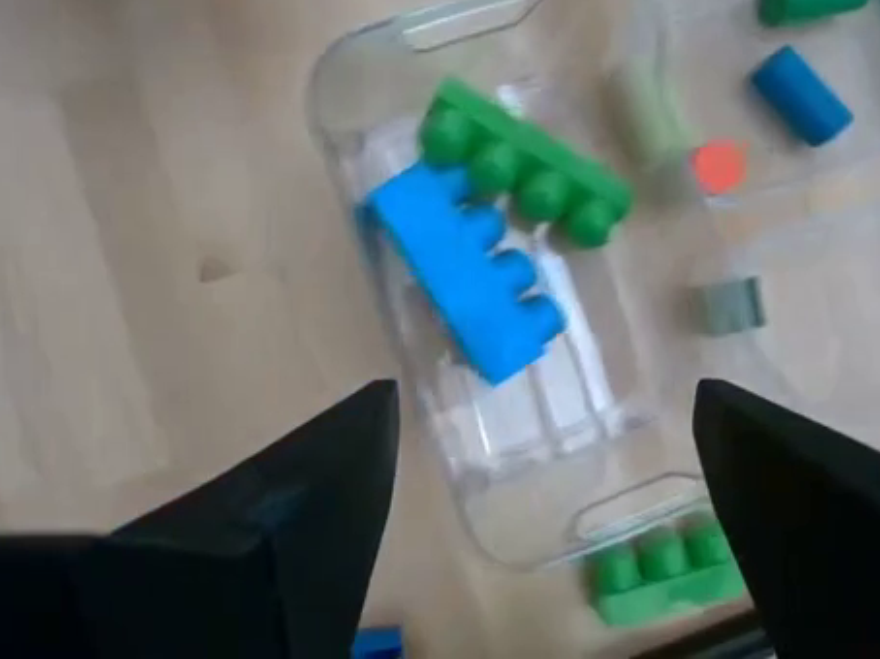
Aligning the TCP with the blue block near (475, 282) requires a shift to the left.
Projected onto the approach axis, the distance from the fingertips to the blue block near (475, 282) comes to 0.24 m.
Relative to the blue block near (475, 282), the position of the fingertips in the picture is lower.
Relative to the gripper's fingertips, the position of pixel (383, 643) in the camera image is lower.
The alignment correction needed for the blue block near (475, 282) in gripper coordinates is 0.02 m to the left and 0.05 m down.
